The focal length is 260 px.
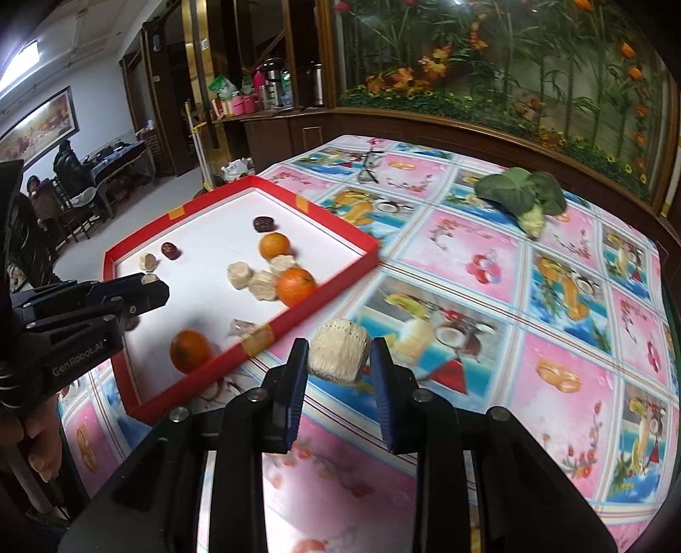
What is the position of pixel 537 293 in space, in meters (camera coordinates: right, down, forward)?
(0.201, 0.013, 0.208)

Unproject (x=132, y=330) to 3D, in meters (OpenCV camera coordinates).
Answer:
(-0.202, 0.050, 0.197)

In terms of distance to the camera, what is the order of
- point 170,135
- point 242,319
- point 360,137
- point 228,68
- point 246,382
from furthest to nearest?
point 170,135 → point 228,68 → point 360,137 → point 242,319 → point 246,382

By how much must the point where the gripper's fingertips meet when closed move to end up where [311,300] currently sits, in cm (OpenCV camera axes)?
(-2.1, -2.2, 7.0)

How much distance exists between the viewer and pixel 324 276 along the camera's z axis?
0.240m

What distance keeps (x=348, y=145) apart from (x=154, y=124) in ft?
11.710

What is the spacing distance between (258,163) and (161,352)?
1651 mm

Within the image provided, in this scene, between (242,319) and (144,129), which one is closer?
(242,319)

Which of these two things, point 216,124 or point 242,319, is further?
point 216,124

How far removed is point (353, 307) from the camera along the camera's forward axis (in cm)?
21.8

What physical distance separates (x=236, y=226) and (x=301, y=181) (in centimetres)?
15.0

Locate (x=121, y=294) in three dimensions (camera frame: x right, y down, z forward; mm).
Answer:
(-139, 9, 126)

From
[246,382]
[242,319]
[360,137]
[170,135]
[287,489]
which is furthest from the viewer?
[170,135]

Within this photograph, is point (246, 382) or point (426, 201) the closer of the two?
point (246, 382)

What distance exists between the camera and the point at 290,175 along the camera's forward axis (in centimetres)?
41.8

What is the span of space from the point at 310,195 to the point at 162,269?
22.8 cm

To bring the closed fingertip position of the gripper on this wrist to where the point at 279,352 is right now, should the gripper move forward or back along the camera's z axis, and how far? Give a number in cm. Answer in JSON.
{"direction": "forward", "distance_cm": 6.2}

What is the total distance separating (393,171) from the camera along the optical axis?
0.417 meters

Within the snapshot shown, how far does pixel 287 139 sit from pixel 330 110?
29.1cm

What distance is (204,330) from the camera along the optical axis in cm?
19.9

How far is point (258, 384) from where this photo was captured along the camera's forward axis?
0.172m

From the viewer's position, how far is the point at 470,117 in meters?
0.878

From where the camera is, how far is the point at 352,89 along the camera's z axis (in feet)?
3.678

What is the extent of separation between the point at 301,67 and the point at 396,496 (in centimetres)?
167.4

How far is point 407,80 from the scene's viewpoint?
0.906m

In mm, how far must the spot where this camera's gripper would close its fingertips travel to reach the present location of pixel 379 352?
32

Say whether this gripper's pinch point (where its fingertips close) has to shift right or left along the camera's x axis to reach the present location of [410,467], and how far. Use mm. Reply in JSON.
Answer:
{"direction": "right", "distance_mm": 43}
